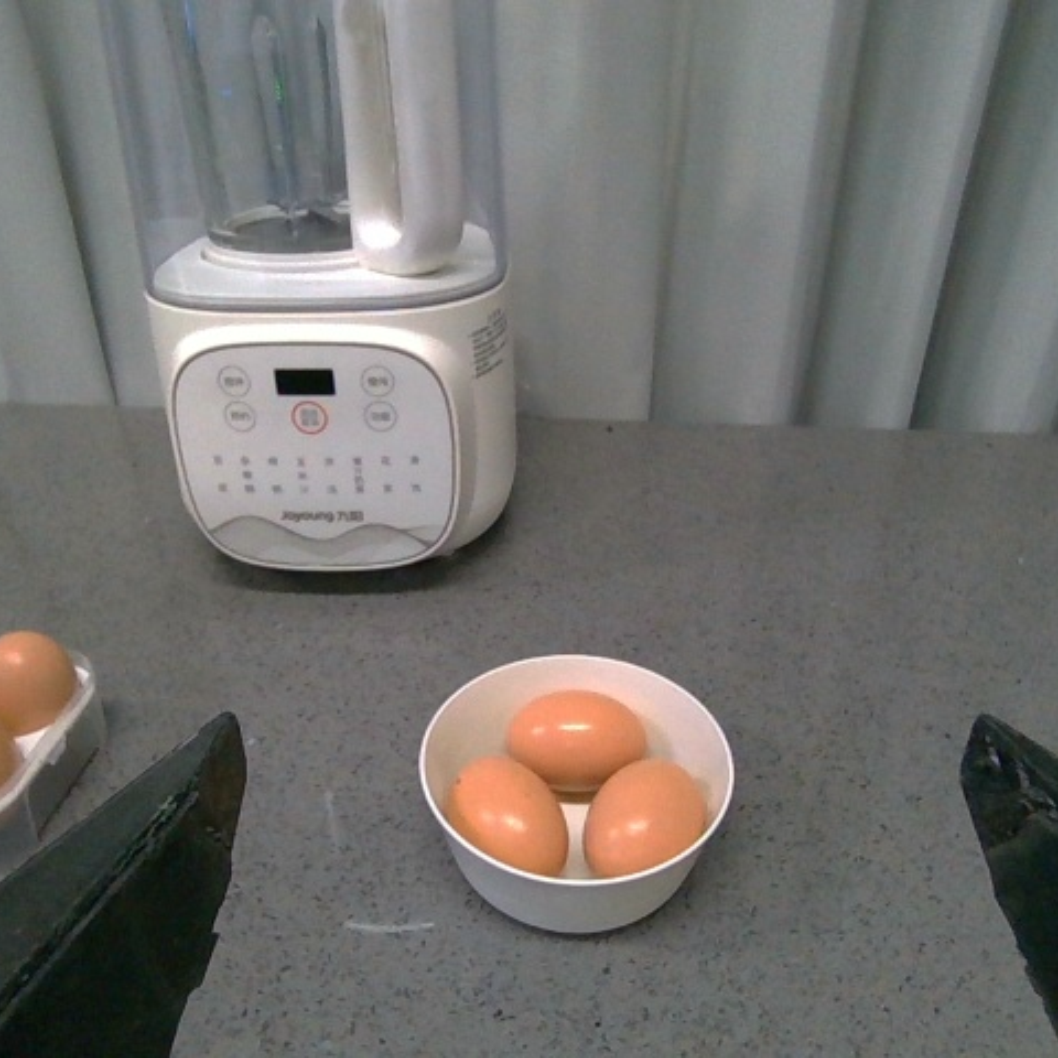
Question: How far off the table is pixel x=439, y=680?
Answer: Its height is 0.0 inches.

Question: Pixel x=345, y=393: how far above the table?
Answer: Its height is 5.1 inches.

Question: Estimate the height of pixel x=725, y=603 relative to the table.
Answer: It's 0.0 inches up.

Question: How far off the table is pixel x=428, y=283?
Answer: Its height is 6.9 inches.

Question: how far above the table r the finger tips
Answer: The tips are 8.6 inches up.

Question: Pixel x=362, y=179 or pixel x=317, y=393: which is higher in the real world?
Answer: Pixel x=362, y=179 is higher.

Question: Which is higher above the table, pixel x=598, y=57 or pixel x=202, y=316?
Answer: Pixel x=598, y=57 is higher.

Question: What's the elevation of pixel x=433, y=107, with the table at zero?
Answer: Its height is 10.1 inches.

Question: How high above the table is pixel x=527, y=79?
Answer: Its height is 10.1 inches.

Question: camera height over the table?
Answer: The camera is at 11.3 inches.

